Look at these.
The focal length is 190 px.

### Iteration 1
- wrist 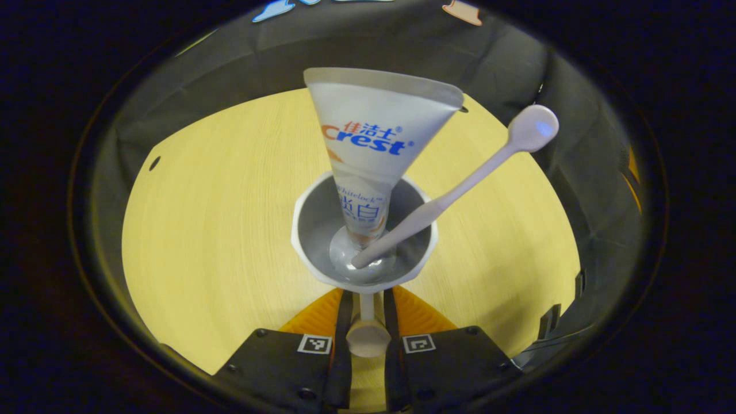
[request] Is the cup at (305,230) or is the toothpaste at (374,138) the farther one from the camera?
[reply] The cup
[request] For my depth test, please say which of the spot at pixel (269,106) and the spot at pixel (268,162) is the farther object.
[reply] The spot at pixel (269,106)
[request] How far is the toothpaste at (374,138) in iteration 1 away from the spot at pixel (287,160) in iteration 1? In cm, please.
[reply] 25.2 cm
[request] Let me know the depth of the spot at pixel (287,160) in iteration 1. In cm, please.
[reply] 26.5 cm

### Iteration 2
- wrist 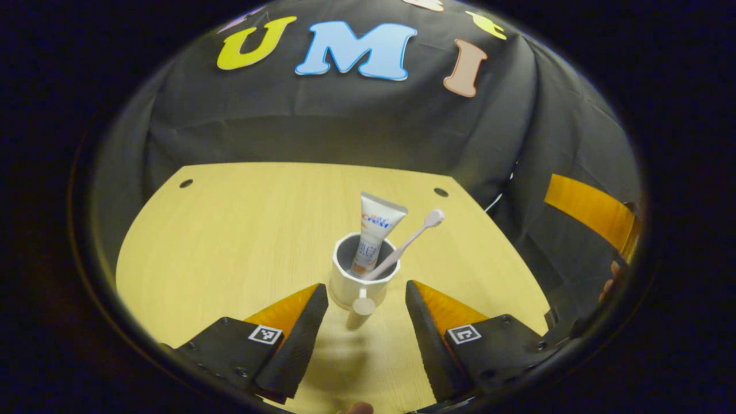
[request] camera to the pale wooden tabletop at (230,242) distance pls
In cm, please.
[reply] 30.6 cm
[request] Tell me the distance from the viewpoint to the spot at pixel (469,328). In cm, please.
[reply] 6.4 cm

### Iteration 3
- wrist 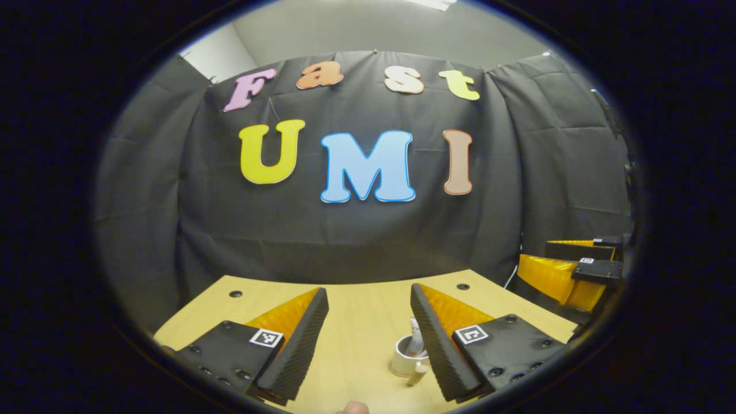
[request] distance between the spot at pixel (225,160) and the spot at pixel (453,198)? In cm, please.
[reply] 114.7 cm
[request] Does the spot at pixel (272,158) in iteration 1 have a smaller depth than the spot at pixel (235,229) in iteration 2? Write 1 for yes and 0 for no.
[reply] 1
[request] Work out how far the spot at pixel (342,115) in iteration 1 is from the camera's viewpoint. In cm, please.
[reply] 5.6 cm
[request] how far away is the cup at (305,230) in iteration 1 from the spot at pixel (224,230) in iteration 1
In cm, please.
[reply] 18.6 cm
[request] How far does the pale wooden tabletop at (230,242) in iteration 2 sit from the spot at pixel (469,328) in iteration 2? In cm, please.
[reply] 42.1 cm
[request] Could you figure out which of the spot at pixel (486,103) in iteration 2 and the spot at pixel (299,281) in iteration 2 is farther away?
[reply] The spot at pixel (486,103) in iteration 2
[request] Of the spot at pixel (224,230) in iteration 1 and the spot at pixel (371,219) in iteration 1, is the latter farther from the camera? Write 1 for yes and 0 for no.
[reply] 0
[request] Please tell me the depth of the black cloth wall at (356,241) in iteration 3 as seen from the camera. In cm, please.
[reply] 75.8 cm
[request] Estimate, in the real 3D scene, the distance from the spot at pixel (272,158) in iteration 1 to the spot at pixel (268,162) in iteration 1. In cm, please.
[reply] 1.0 cm
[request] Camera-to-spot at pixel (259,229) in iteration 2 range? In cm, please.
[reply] 35.8 cm
